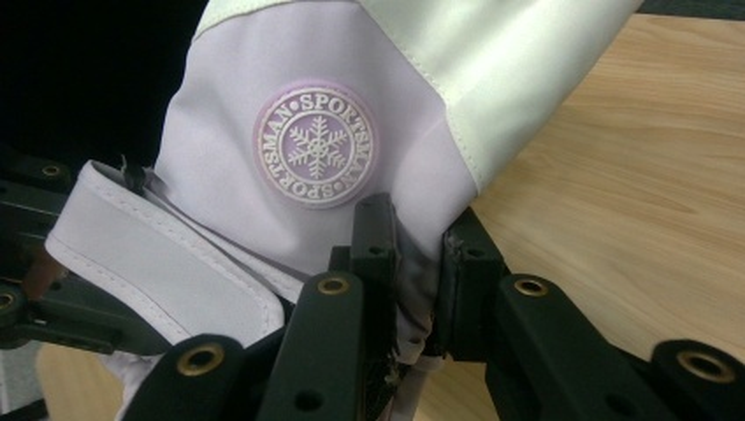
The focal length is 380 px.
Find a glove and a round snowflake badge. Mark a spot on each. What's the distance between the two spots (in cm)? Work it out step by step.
Glove: pixel (264, 176), depth ≈ 9.4 cm
Round snowflake badge: pixel (315, 146), depth ≈ 9.1 cm
Gap in the image plane ≈ 1.5 cm
Depth gap = 9.4 - 9.1 = 0.3 cm
Total distance = √(gap in the image plane² + depth gap²) = √(1.5² + 0.3²) = 1.5 cm
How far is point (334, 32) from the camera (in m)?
0.08
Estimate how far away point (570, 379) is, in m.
0.05
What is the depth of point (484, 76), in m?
0.08
